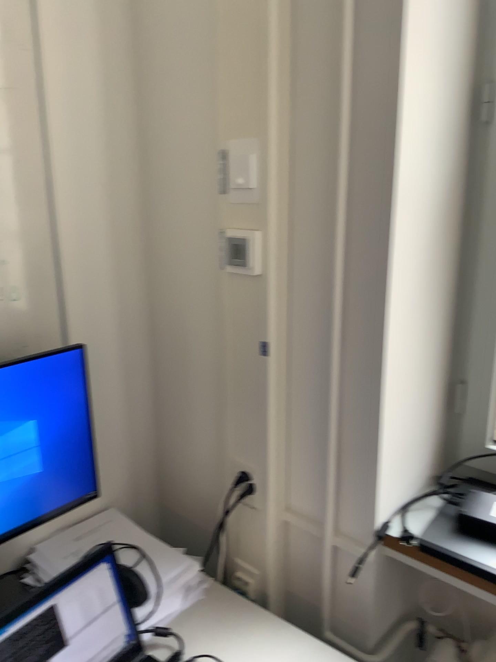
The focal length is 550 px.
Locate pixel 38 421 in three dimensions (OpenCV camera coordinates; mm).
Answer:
(-387, 181, 1019)

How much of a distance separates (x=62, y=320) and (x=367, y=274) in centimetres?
66

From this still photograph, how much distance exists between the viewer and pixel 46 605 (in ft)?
2.96

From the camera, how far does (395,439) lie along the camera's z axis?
1.06 m

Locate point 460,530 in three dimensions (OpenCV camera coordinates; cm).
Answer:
(40, 39, 103)

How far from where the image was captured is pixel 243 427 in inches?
46.1

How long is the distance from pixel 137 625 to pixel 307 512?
0.40 m

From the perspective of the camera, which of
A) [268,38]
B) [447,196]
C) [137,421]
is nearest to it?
[268,38]

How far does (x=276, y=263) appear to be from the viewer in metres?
1.04

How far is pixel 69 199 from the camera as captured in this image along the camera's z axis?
46.5 inches

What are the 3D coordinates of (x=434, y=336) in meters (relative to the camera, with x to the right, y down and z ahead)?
(0.39, 0.03, 1.13)

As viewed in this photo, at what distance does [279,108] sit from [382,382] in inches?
20.8

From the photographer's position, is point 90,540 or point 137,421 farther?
point 137,421

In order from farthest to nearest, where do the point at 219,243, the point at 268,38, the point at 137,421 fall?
the point at 137,421, the point at 219,243, the point at 268,38

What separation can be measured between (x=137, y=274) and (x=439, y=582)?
1008mm

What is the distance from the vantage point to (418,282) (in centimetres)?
104

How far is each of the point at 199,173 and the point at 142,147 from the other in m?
0.19

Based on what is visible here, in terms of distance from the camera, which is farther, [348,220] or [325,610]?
[325,610]

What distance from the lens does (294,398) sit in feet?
3.71

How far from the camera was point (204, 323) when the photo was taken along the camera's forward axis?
1.29 metres

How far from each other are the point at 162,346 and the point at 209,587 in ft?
1.88

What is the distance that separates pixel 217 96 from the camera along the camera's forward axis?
1.11 metres

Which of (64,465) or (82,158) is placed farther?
(82,158)
